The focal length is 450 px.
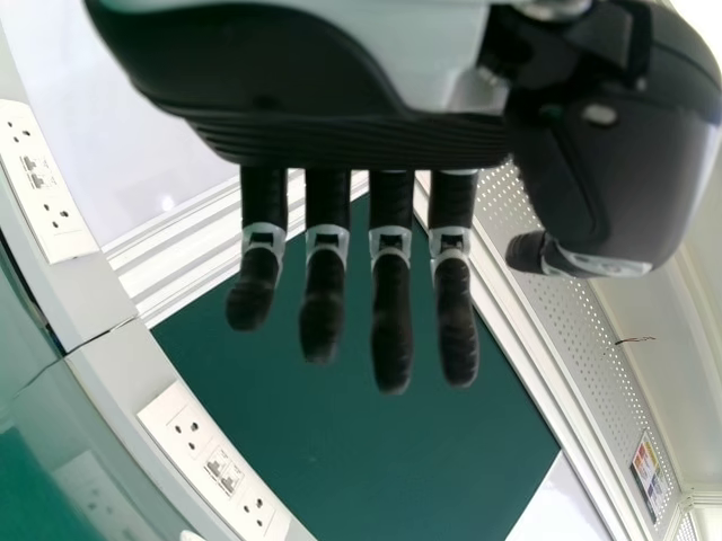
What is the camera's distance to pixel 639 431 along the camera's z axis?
0.993 metres

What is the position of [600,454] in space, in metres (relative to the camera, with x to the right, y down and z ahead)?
(0.518, 0.441, 0.856)

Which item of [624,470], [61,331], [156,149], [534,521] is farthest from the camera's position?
[624,470]

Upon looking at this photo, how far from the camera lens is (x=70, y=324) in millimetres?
338

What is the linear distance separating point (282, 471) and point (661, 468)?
3.834 feet

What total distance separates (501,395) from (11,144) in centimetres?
78.7

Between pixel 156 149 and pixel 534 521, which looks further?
pixel 534 521

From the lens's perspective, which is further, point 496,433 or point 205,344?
point 496,433

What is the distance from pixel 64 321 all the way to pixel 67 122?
0.277 meters

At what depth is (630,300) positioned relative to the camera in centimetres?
96.9

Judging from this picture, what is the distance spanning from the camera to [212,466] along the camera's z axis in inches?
15.35

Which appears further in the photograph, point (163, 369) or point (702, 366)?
point (702, 366)

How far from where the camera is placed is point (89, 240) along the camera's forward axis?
40.9 cm

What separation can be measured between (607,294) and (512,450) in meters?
0.507

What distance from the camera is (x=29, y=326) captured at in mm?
318

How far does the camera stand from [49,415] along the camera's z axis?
0.322m

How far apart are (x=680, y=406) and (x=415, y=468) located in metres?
0.914

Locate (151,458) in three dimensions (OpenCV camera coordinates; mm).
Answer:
(-195, 178, 343)

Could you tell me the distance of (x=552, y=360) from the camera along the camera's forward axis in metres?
0.833

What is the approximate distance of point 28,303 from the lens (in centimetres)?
32.0

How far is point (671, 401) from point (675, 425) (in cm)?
10.4

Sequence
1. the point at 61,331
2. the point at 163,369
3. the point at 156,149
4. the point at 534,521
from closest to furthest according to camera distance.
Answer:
1. the point at 61,331
2. the point at 163,369
3. the point at 156,149
4. the point at 534,521

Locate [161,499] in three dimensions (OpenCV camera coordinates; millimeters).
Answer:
(-191, 221, 342)
